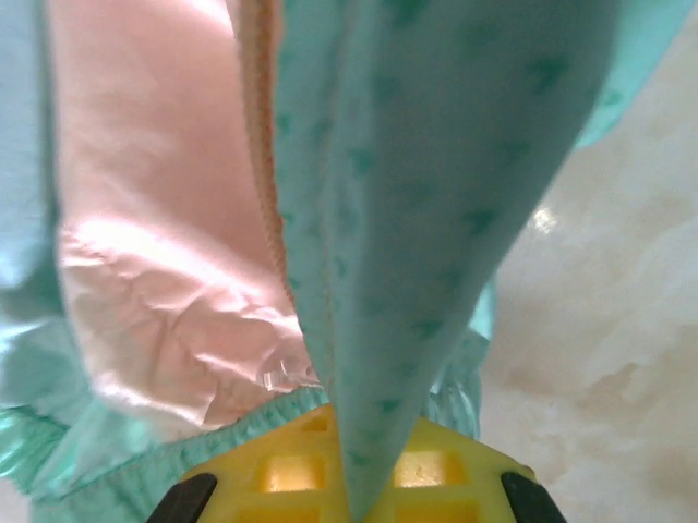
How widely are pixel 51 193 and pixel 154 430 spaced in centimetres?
7.0

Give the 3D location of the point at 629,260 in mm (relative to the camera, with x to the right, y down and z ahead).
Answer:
(71, -1, 108)

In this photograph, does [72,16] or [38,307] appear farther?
[38,307]

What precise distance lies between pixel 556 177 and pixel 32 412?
15.3 cm

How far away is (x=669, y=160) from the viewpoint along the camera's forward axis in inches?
3.97

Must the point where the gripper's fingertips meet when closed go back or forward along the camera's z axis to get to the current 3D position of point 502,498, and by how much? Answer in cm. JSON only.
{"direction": "back", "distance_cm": 3.6}

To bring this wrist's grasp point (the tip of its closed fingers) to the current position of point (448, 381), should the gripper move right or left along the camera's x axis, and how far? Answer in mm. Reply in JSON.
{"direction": "right", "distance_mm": 26}

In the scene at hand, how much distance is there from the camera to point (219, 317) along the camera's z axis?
0.372ft

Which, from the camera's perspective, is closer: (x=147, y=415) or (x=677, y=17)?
(x=677, y=17)

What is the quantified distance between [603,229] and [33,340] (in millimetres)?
152

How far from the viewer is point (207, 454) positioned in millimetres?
120

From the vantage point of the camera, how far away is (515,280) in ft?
0.362

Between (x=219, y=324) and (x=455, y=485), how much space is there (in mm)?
73

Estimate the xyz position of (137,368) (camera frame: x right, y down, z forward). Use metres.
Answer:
(-0.057, 0.028, 0.115)

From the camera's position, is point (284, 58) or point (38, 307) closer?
point (284, 58)

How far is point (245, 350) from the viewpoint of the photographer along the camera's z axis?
4.54 inches

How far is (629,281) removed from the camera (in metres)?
0.110

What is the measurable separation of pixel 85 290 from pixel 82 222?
0.058 ft

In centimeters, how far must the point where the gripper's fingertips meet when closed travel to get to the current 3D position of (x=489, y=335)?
4.6

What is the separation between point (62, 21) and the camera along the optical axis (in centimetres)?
9.4

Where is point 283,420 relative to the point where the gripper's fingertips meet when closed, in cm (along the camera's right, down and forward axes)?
(-1.9, 0.7, 2.4)

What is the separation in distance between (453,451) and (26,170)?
4.55 inches

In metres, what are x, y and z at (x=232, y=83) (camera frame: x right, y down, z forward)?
(-0.026, -0.041, 0.096)

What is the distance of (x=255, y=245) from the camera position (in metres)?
0.108

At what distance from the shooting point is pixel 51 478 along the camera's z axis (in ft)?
0.405
